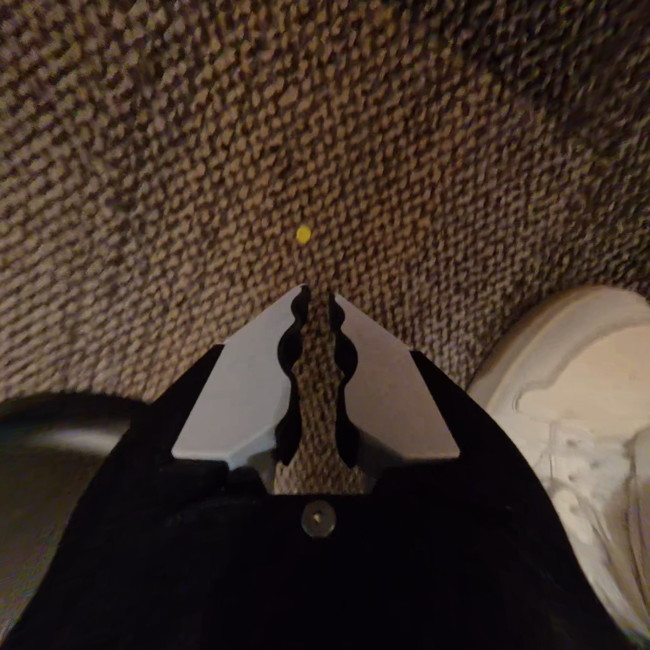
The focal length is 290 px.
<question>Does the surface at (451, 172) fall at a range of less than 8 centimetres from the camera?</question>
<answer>no</answer>
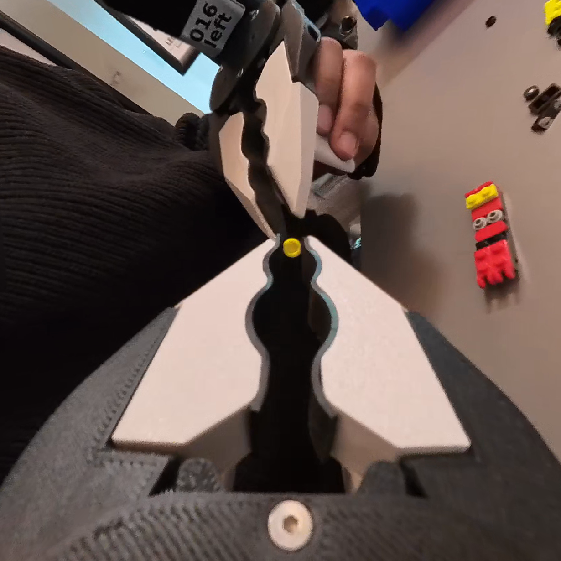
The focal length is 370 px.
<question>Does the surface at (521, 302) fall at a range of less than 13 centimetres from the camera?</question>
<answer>no</answer>
